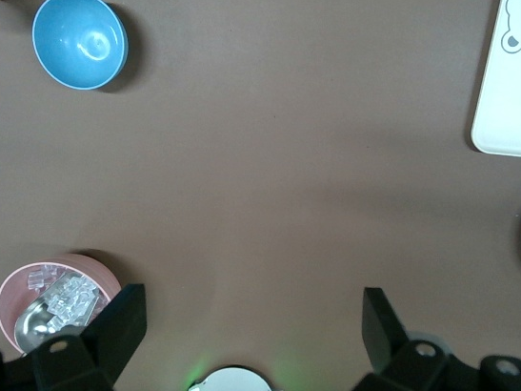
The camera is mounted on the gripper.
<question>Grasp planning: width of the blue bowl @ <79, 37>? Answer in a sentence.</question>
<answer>The width across the blue bowl @ <79, 37> works out to 13.4 centimeters.</answer>
